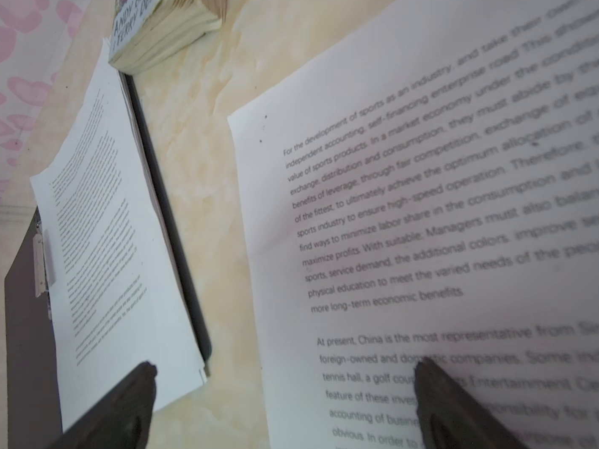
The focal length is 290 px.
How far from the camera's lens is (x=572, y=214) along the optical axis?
8.2 cm

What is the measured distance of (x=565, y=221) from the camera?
0.08 metres

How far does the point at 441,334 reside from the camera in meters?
0.10

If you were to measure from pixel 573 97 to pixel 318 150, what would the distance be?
0.270 ft

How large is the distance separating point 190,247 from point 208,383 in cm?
7.5

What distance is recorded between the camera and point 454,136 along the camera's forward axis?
9.9 cm

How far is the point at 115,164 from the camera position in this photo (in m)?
0.24

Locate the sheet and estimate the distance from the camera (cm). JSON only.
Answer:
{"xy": [496, 224], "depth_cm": 9.2}

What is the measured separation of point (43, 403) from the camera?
0.32 metres

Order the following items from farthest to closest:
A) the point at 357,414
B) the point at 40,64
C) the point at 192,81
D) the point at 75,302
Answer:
the point at 40,64
the point at 75,302
the point at 192,81
the point at 357,414

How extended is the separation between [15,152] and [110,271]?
53.3 cm

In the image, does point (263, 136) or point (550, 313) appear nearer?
point (550, 313)

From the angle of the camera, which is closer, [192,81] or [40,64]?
[192,81]

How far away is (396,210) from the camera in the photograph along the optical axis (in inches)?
4.27

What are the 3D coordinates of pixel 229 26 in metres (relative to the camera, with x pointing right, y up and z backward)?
(-0.044, 0.115, -0.172)

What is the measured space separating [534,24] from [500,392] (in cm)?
10.4

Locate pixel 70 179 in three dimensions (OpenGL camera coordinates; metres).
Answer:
(-0.264, 0.049, -0.312)

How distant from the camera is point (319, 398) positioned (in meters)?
0.12
